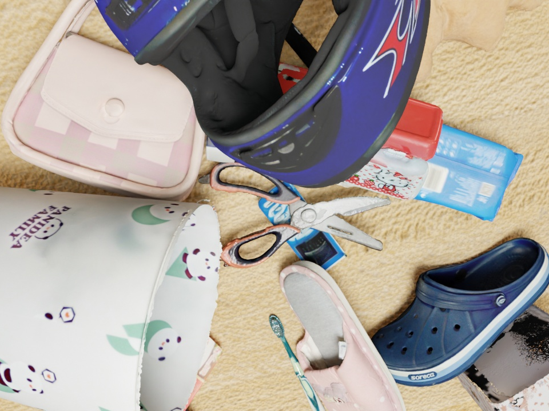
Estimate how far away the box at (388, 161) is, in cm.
58.0
